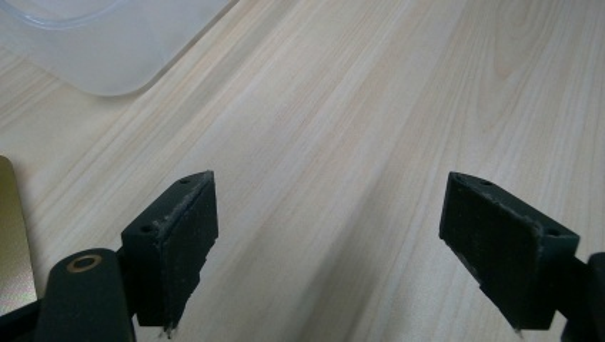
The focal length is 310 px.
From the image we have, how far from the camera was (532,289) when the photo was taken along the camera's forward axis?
6.3cm

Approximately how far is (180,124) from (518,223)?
14.0 cm

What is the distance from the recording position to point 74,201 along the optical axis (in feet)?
0.431

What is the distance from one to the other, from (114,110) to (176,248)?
4.45 inches

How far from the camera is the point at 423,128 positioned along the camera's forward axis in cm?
16.2

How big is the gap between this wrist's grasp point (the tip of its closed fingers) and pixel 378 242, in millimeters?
40

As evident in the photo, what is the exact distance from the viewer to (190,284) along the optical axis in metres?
0.078

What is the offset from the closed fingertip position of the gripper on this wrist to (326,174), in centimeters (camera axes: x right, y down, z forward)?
(0.1, -0.6, 3.3)

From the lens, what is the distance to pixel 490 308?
0.127 meters

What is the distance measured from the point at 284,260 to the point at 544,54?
0.665ft

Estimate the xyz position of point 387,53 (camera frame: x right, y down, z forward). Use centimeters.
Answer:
(5.0, -6.9, 18.2)

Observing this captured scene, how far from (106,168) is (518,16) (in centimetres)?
26.3

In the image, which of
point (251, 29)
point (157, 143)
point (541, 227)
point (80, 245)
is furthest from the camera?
point (251, 29)

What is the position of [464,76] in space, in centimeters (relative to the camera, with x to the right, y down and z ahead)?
(9.4, -5.5, 17.9)

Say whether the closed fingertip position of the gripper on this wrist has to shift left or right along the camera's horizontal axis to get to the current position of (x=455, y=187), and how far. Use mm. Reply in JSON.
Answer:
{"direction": "right", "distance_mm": 33}

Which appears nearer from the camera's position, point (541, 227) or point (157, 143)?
point (541, 227)

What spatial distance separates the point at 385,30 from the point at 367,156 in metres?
0.089

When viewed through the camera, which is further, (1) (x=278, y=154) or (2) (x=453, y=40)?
(2) (x=453, y=40)

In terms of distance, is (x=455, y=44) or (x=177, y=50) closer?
(x=177, y=50)

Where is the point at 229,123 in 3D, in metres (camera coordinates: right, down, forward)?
(-0.036, -0.024, 0.153)

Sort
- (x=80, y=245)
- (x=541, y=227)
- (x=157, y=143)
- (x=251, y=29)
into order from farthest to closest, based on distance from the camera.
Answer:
(x=251, y=29), (x=157, y=143), (x=80, y=245), (x=541, y=227)

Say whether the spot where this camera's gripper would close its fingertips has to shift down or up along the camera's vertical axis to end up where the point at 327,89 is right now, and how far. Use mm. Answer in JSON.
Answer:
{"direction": "up", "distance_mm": 52}

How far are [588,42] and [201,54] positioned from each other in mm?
243

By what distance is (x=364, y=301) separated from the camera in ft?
0.409

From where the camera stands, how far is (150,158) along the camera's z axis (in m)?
0.142

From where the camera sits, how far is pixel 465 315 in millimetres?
125

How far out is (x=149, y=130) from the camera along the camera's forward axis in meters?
0.148
